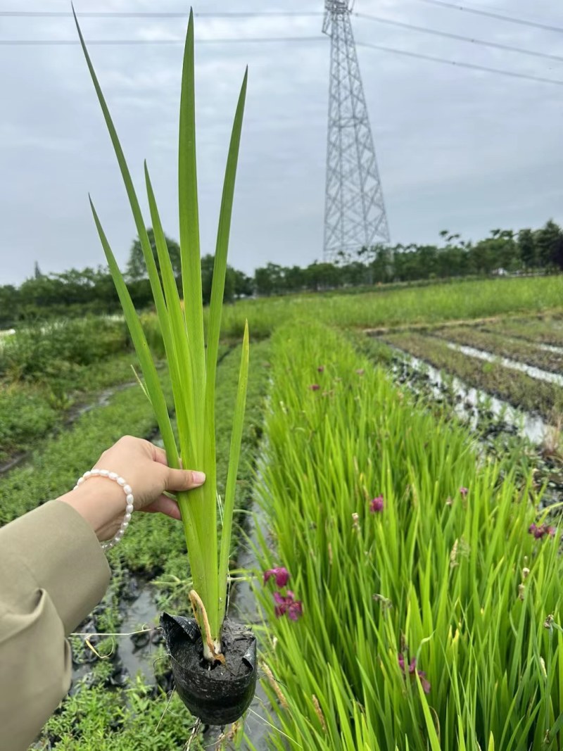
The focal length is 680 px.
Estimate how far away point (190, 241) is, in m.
0.615
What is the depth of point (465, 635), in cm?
78.4
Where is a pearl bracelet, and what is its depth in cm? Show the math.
Location: (127, 499)
Edges: (103, 469), (122, 536)
Apparent size = √((122 − 103)² + (536 − 469)²) = 70 px
True size ≈ 6.3 cm
Distance = focal length × true size / apparent size = 680 × 6.3 / 70 = 61.2 cm
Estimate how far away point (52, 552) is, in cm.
51.9
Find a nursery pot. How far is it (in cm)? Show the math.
Location: (208, 677)
Edges: (167, 613), (241, 714)
Apparent size = √((241 − 167)² + (714 − 613)²) = 125 px
True size ≈ 12.1 cm
Distance = focal length × true size / apparent size = 680 × 12.1 / 125 = 65.8 cm
